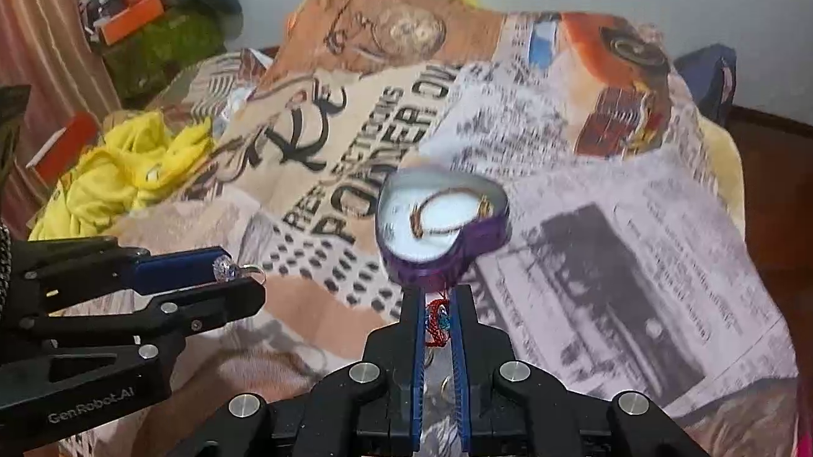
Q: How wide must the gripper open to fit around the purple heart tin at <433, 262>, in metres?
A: 0.095 m
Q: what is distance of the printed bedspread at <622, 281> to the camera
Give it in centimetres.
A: 23.8 cm
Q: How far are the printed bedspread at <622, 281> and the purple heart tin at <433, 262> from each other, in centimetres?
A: 13.3 cm
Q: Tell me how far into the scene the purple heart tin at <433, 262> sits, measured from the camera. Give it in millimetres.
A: 239 mm
